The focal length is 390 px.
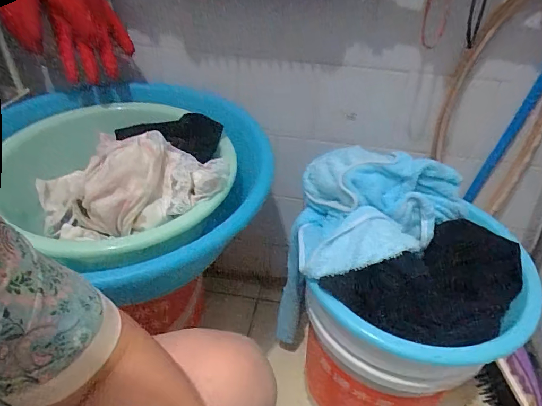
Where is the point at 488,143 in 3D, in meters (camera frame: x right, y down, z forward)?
(0.397, -0.108, 0.712)

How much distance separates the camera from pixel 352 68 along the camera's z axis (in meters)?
0.668

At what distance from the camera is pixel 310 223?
612 millimetres

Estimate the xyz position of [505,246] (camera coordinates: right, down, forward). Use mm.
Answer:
(327, 60, 542)

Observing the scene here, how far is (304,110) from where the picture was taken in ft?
2.547

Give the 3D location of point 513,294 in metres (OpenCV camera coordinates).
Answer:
(0.328, 0.125, 0.528)

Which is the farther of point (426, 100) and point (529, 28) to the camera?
point (426, 100)

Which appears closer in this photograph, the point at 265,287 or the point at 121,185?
the point at 121,185

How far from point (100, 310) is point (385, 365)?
1.342ft

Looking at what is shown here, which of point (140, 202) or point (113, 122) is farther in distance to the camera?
point (113, 122)

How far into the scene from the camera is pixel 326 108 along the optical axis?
74.8cm

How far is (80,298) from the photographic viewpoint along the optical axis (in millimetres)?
296

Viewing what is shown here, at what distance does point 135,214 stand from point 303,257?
232 mm

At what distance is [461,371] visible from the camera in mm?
524

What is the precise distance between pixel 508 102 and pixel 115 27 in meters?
0.664

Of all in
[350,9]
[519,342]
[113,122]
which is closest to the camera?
[519,342]

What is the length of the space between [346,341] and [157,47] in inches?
25.16

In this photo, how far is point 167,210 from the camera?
504 millimetres

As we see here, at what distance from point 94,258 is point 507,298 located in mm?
541

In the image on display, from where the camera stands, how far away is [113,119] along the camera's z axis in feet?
2.350

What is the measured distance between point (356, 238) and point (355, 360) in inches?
7.16

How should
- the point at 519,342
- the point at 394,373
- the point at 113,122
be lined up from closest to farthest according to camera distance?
the point at 519,342 → the point at 394,373 → the point at 113,122

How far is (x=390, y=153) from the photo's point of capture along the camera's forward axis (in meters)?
0.586
